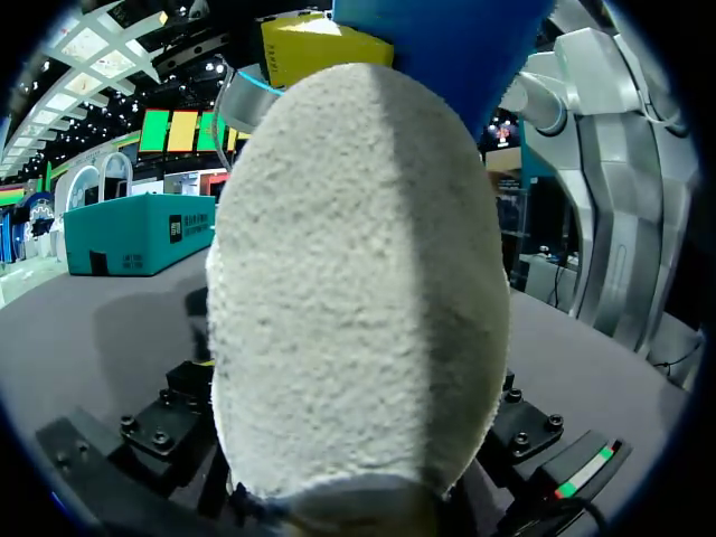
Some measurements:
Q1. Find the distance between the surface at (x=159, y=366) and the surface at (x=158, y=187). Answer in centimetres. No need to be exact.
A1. 604 cm

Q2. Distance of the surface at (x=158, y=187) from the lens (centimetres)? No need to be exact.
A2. 390 cm

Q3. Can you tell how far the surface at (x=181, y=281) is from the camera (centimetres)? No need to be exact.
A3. 29 cm

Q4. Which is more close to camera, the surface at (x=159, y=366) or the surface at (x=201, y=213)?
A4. the surface at (x=159, y=366)

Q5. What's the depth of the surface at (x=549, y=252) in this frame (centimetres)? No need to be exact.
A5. 95 cm

